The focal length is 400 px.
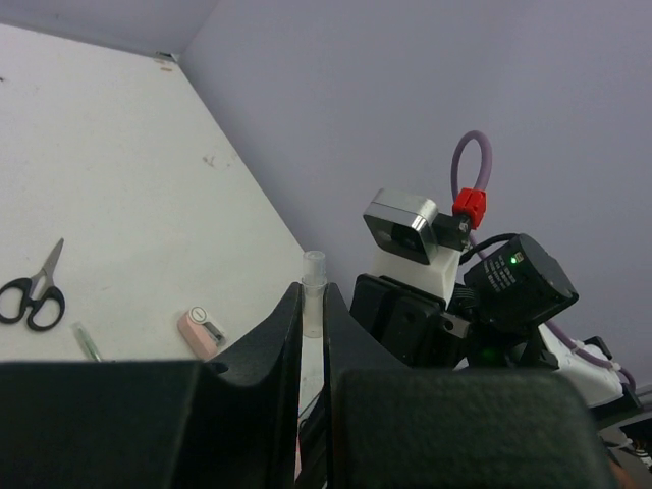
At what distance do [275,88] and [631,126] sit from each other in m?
0.614

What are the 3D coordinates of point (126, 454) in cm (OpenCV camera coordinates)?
(-1.6, 1.6, 3.0)

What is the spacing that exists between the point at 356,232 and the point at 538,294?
534 mm

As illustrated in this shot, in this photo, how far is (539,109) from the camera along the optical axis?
2.022 ft

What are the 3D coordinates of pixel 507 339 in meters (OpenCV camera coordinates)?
(0.142, 0.075, 0.320)

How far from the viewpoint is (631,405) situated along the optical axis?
459 millimetres

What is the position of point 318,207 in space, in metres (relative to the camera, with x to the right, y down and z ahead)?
(-0.029, -0.082, 0.816)

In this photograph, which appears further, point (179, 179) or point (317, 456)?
point (179, 179)

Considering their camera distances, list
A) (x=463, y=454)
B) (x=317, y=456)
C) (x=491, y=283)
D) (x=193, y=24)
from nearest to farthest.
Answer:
(x=463, y=454) < (x=317, y=456) < (x=491, y=283) < (x=193, y=24)

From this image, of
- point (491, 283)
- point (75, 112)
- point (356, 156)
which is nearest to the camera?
point (491, 283)

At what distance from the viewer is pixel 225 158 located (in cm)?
78.1

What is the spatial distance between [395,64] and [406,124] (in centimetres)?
10.5

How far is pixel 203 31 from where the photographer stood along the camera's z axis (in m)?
0.845

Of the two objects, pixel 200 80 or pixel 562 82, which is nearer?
pixel 562 82

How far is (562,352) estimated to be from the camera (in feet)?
1.341

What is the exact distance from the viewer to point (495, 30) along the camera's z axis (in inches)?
24.33

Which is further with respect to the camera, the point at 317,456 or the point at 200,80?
the point at 200,80

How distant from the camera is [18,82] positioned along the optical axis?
0.527m

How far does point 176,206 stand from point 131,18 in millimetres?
396

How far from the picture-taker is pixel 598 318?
2.113 ft

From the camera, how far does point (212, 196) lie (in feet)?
2.262

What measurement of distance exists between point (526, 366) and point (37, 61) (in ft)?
2.407

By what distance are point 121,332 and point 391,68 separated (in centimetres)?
59.2
